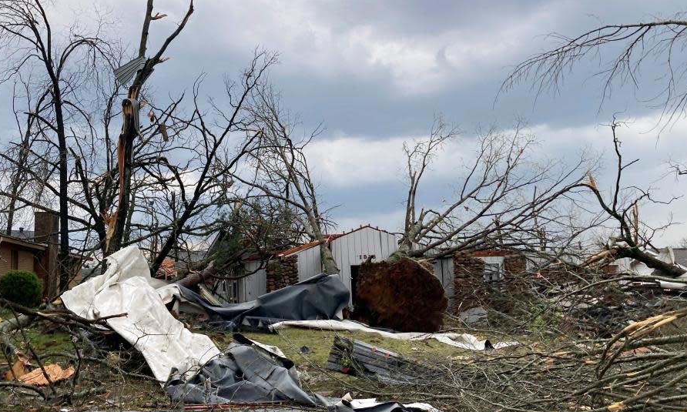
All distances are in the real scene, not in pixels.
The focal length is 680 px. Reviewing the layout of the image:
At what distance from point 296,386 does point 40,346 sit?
421cm

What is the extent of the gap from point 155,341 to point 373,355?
8.44ft

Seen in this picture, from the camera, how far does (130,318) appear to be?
825cm

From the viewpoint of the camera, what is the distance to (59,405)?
604 centimetres

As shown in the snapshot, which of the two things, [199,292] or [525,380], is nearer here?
[525,380]

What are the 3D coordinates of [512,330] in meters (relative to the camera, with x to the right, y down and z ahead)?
(1.54, 1.14, 6.21)

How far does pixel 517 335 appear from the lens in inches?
264

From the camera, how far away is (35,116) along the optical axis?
15440 millimetres

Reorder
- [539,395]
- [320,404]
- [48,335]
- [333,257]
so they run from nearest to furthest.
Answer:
[539,395] → [320,404] → [48,335] → [333,257]

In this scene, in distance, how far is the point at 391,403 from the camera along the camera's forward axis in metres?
5.89

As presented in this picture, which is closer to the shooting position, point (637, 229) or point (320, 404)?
point (320, 404)

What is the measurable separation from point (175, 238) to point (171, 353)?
489 centimetres

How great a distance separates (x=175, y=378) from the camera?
22.6ft

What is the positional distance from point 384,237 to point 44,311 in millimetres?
10905

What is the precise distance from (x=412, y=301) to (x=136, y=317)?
6068 mm

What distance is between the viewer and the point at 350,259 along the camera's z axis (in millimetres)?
16727

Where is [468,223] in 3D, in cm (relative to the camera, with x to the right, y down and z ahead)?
(311, 44, 1686)

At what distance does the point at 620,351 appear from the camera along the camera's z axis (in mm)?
3270

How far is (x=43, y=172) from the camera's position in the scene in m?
14.8

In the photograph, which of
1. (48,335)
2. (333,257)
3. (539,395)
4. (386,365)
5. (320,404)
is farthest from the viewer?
(333,257)

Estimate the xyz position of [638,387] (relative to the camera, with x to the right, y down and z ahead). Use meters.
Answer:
(1.77, 1.09, 4.10)

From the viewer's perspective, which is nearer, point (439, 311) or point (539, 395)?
point (539, 395)

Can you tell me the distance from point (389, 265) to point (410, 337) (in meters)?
1.94
